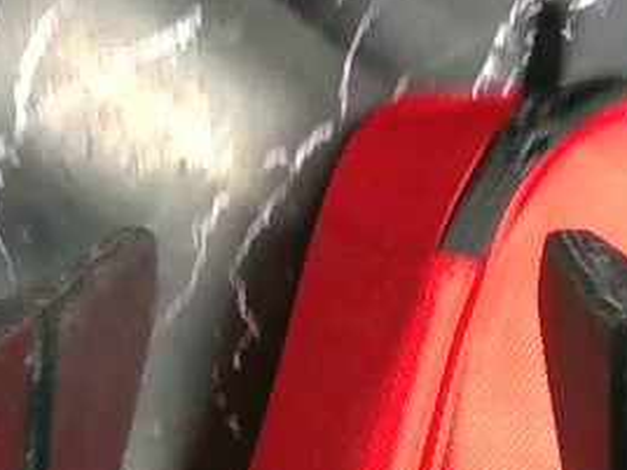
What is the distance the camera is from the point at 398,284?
0.678 ft

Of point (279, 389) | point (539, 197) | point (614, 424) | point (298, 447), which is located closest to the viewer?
point (614, 424)

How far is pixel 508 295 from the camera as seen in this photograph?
0.660 feet

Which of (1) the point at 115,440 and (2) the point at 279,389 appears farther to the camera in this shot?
(2) the point at 279,389

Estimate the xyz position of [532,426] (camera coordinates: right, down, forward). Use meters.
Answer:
(0.049, 0.042, 0.206)

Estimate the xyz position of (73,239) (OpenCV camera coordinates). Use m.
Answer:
(-0.064, 0.001, 0.254)

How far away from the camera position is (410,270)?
0.20m

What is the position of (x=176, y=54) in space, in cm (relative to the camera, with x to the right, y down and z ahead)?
(-3.8, -5.0, 25.7)

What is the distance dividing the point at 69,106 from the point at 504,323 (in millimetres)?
129

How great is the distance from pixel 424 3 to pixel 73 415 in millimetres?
200

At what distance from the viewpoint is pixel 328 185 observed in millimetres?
275

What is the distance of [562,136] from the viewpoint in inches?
7.65

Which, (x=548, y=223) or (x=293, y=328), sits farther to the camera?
(x=293, y=328)

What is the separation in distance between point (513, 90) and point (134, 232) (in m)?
0.18

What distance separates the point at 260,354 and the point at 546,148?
116 millimetres

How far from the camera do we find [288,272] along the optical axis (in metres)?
0.28

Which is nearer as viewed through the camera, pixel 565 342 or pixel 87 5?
pixel 565 342

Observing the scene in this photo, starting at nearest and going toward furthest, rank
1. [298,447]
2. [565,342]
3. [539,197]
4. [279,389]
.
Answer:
[565,342] < [539,197] < [298,447] < [279,389]

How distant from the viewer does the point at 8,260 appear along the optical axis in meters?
0.25

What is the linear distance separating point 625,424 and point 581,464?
0.081 feet

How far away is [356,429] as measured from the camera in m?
0.21

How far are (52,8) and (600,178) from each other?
14.8 centimetres

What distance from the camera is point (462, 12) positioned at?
0.931 ft
